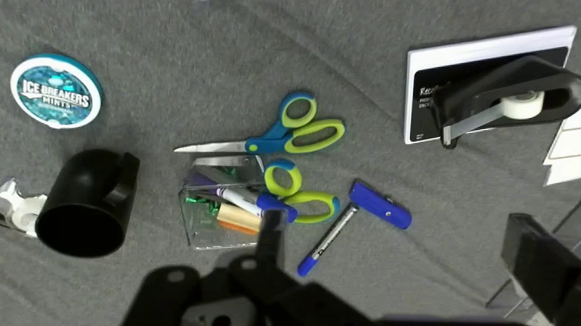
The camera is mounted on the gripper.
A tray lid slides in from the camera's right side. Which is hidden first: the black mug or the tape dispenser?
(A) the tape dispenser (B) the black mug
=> A
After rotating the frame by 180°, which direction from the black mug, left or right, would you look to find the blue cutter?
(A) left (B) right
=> A
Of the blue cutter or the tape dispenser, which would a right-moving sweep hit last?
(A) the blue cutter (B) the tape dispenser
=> B
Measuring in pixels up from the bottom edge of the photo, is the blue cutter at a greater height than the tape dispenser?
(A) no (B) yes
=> A
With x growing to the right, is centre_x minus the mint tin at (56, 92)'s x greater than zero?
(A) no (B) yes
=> B
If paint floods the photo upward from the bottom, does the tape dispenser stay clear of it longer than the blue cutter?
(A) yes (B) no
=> A
